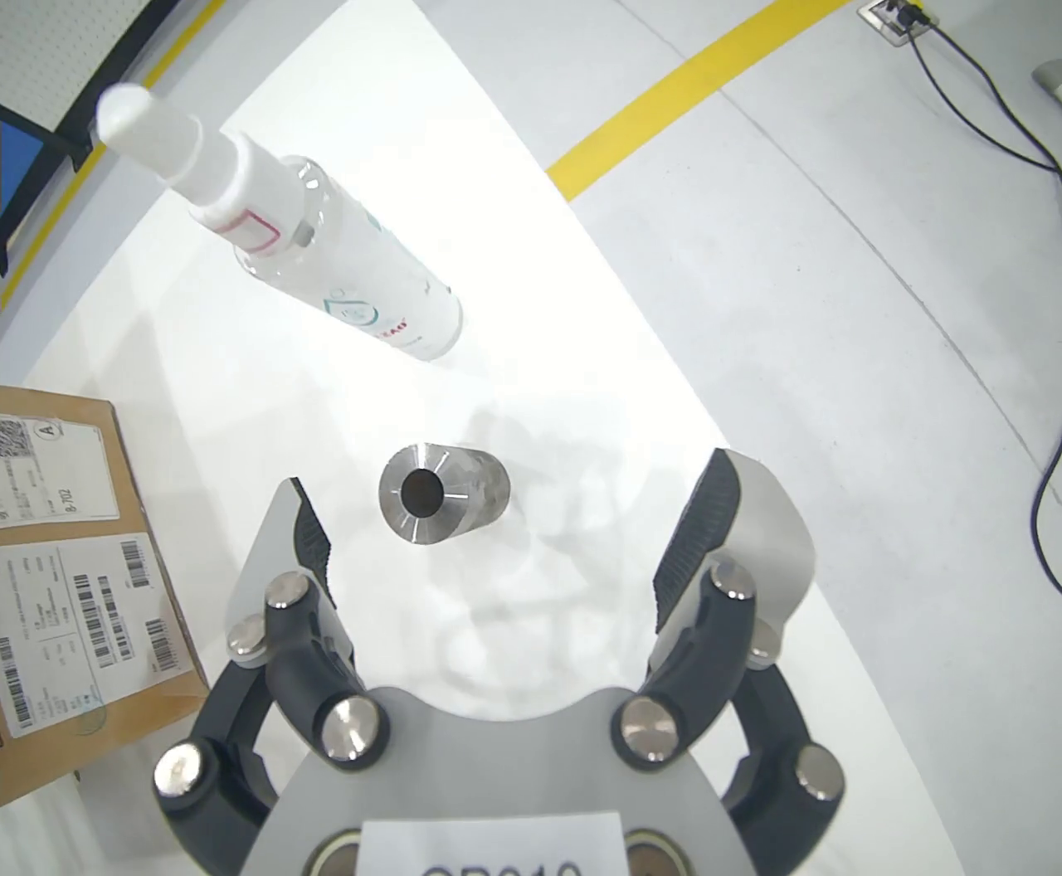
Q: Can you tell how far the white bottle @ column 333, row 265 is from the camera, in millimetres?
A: approx. 126 mm
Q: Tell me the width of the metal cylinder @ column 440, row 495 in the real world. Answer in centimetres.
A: approx. 3.3 cm
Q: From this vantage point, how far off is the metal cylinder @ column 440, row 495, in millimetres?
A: approx. 144 mm
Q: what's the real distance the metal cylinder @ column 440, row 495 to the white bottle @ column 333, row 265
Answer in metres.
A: approx. 0.084 m
